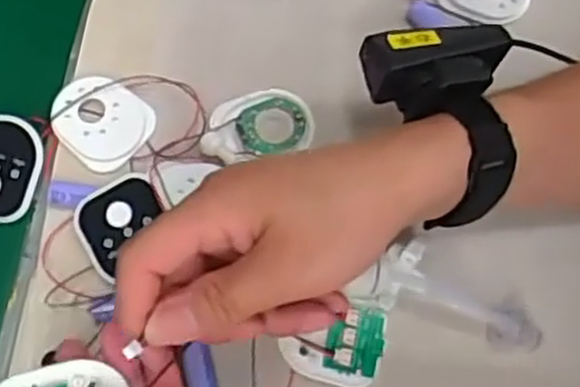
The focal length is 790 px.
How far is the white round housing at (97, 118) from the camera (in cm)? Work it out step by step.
Edges: (64, 86), (136, 154)
True span ≈ 5.6 cm
Span in the image = √((136 - 64)² + (154 - 86)²) = 99 px
Distance = focal length · true span / span in the image = 790 · 5.6 / 99 = 44.7 cm
